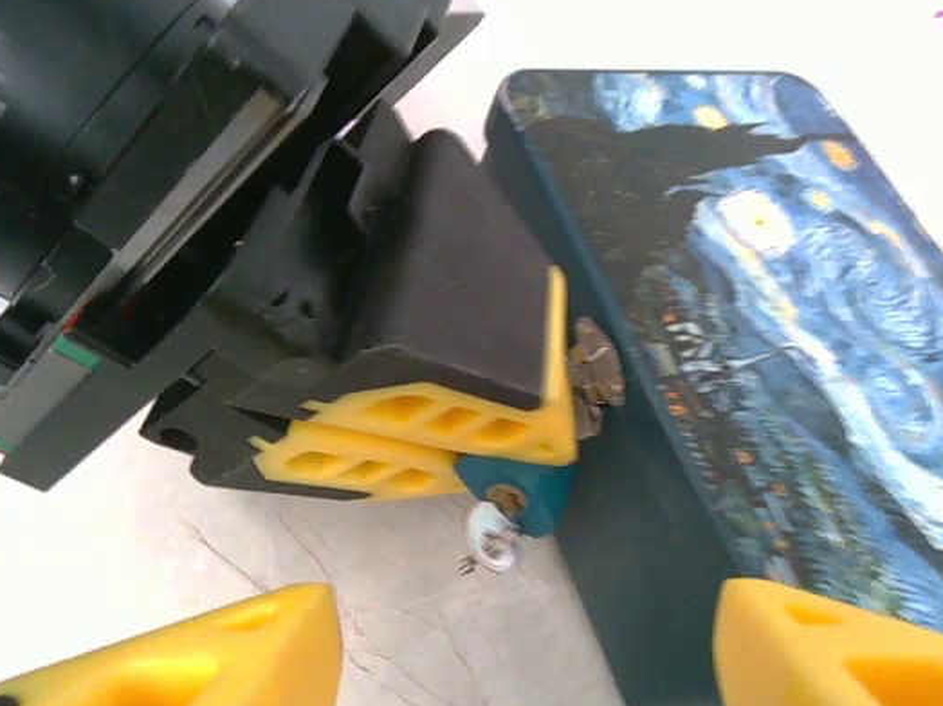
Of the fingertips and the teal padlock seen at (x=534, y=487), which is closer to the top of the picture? the teal padlock seen at (x=534, y=487)
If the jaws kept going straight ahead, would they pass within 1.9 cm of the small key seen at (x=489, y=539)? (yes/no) no
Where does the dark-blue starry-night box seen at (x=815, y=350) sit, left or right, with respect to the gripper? right
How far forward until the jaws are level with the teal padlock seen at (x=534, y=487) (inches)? 2.0 in
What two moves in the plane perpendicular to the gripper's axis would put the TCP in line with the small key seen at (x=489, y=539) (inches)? 0.3 in to the left / 1.2 in down
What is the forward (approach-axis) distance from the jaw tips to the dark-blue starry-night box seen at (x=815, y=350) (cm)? 9.1 cm
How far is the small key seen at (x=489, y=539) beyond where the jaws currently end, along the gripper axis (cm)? 4.9 cm
